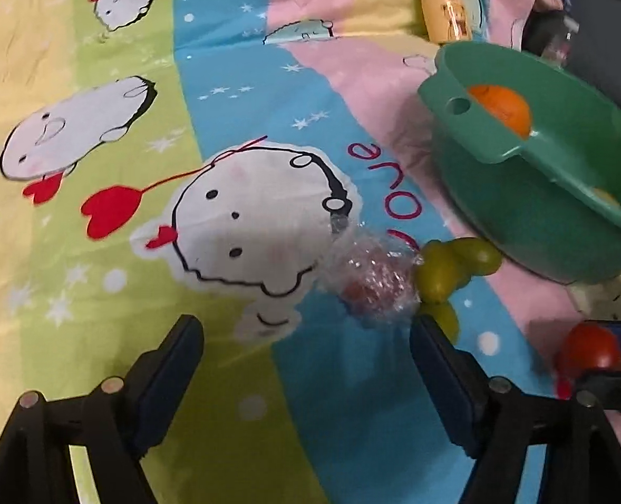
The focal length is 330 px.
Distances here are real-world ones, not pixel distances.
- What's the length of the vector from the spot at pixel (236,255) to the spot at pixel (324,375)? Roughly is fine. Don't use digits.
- seven centimetres
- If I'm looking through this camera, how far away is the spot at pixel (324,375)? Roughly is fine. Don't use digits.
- twelve centimetres
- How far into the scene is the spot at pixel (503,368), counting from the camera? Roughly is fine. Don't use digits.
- thirteen centimetres
